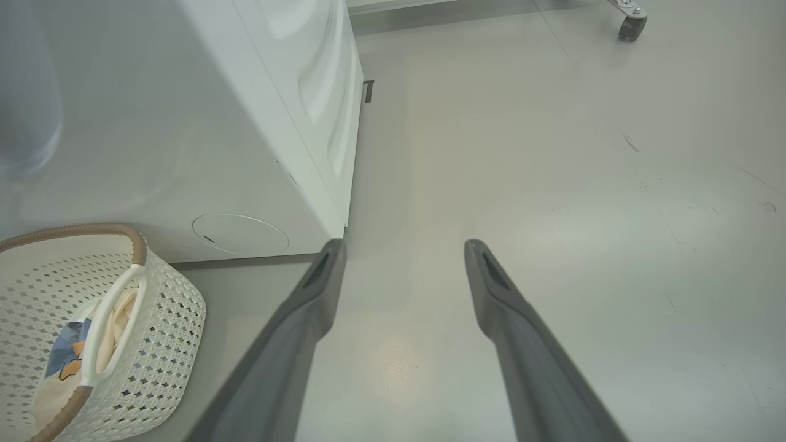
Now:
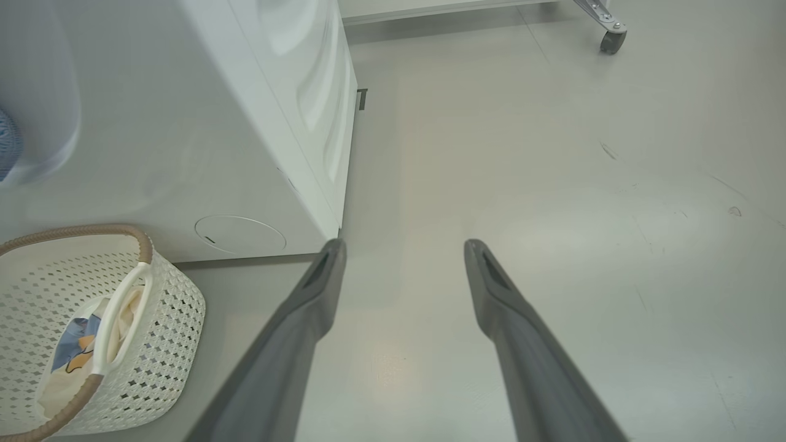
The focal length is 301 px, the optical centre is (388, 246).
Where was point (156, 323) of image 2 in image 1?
[151, 328]
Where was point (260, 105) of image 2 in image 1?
[256, 92]
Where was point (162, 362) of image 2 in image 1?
[158, 369]
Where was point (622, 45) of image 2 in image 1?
[642, 31]
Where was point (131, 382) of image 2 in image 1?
[125, 392]
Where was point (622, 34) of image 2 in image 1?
[643, 20]
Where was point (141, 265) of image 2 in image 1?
[134, 267]
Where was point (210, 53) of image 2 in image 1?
[198, 30]
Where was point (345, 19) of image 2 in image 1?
[350, 9]
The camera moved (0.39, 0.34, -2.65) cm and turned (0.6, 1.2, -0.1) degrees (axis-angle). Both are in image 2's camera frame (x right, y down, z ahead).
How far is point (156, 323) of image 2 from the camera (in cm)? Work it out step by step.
Match in image 1: (151, 328)
Lens distortion: small
Corrected for the turn = (151, 328) rotated by (-0.6, -1.2, 0.1) degrees = (140, 332)
Disparity in x = 140 - 156 = -16 px
Pixels from centre = 140 - 388 = -248 px
Depth = (focal length × move right - pixels from centre × move ahead) / disparity = (301 × 0.39 - (-248) × (-2.65)) / (-16) = (117.39 - 657.2) / (-16) = -539.81 / (-16) = 33.7 cm
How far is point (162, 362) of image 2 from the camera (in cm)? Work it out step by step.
Match in image 1: (158, 369)
Lens distortion: small
Corrected for the turn = (158, 369) rotated by (-0.6, -1.2, 0.1) degrees = (147, 374)
Disparity in x = 147 - 162 = -15 px
Pixels from centre = 147 - 388 = -241 px
Depth = (focal length × move right - pixels from centre × move ahead) / disparity = (301 × 0.39 - (-241) × (-2.65)) / (-15) = (117.39 - 638.65) / (-15) = -521.26 / (-15) = 34.8 cm
